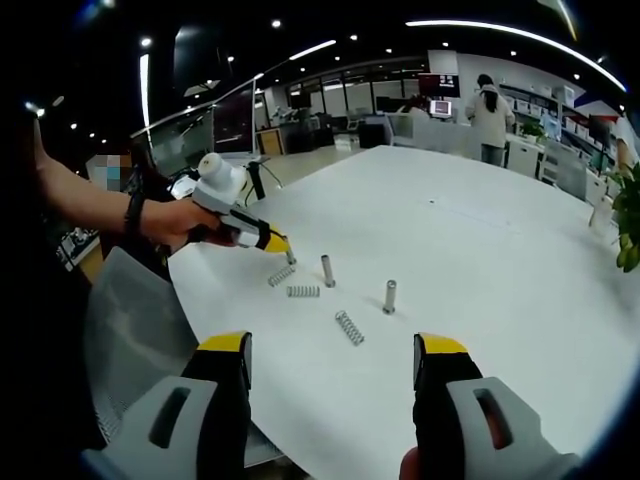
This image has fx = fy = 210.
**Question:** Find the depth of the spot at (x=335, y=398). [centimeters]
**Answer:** 19.2 centimeters.

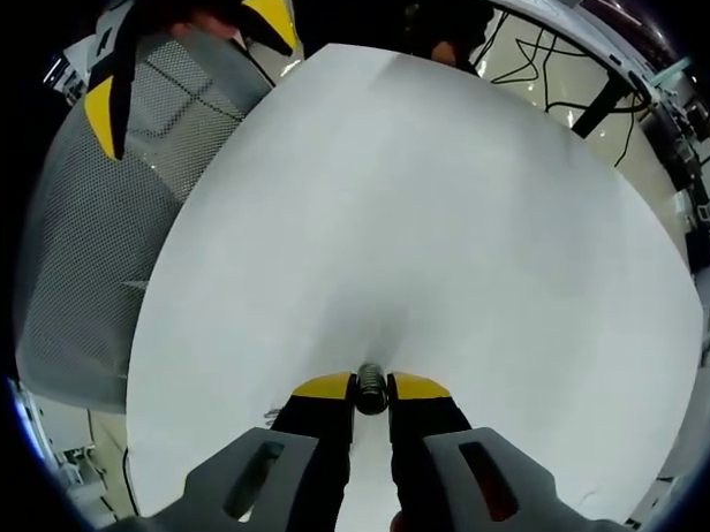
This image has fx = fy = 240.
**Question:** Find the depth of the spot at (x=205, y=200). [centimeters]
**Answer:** 18.7 centimeters.

